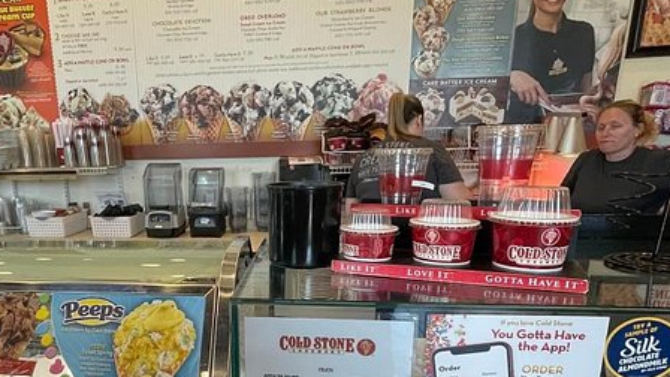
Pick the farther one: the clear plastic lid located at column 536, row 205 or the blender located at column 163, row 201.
the blender
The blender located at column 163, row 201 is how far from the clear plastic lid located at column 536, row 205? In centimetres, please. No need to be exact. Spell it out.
three hundred fifteen centimetres
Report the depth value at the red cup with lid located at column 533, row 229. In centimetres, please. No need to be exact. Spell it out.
one hundred two centimetres
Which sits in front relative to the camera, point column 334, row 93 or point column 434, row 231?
point column 434, row 231
